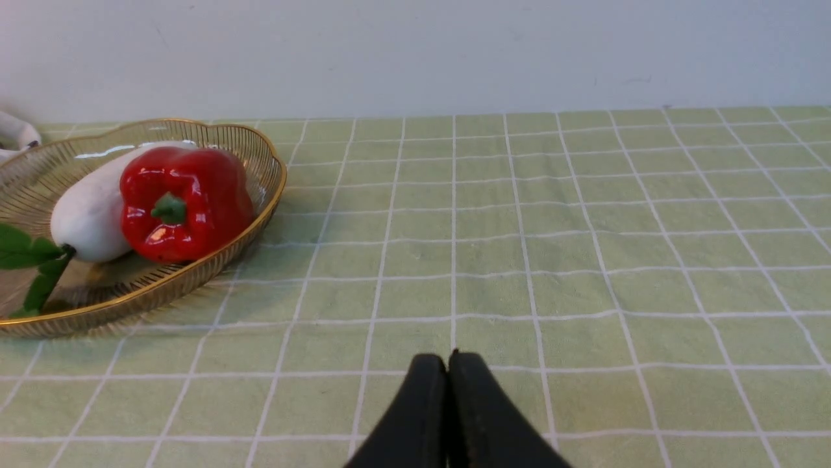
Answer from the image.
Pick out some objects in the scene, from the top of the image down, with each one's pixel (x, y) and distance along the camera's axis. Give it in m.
1. red bell pepper: [181, 205]; 0.355 m
2. white eggplant: [86, 218]; 0.369 m
3. green leaf: [18, 250]; 0.346 m
4. green leaf: [50, 271]; 0.358 m

